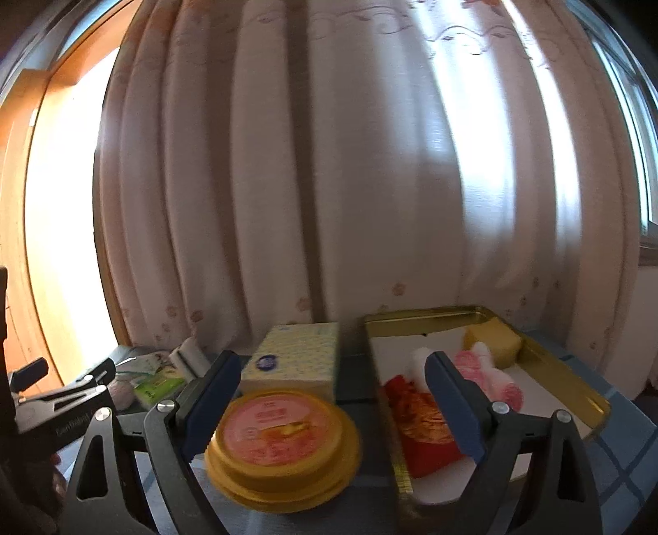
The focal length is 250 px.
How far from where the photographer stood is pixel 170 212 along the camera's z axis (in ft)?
0.874

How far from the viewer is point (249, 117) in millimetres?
247

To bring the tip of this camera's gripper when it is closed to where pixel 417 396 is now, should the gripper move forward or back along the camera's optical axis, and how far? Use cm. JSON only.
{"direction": "forward", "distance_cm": 6.7}

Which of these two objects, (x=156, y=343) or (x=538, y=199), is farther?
(x=156, y=343)

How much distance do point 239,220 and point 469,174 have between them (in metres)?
0.307

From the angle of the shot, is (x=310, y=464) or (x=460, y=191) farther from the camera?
(x=460, y=191)

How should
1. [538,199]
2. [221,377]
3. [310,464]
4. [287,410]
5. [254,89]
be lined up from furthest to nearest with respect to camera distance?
[538,199]
[254,89]
[287,410]
[310,464]
[221,377]

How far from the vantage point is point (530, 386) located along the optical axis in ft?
0.663

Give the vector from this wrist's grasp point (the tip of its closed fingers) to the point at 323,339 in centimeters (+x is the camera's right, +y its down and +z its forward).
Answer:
(-1.0, 2.6, 15.3)

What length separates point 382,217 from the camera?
0.988 ft

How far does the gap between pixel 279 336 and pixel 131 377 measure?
0.652 ft

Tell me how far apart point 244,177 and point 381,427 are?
0.308 metres

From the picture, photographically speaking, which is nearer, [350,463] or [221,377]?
[221,377]

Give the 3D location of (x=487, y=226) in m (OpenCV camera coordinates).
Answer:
(0.218, -0.080, 0.298)

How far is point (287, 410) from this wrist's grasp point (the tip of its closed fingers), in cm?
8.1

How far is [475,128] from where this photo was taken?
0.852 ft

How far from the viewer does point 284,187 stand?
278 millimetres

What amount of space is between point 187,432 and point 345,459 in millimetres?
117

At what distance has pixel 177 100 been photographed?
218 millimetres

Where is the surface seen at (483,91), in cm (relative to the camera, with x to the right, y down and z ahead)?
(22.1, -28.0, 23.6)

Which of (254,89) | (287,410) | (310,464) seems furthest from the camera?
(254,89)

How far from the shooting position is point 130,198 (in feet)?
0.865

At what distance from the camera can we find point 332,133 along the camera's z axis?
0.266 m

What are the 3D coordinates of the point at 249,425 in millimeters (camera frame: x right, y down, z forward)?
(-60, 103, 156)

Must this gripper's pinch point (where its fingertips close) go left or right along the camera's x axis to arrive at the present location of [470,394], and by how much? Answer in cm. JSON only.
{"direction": "right", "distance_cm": 4.6}

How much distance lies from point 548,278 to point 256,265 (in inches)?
17.99

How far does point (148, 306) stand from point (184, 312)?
6.8 centimetres
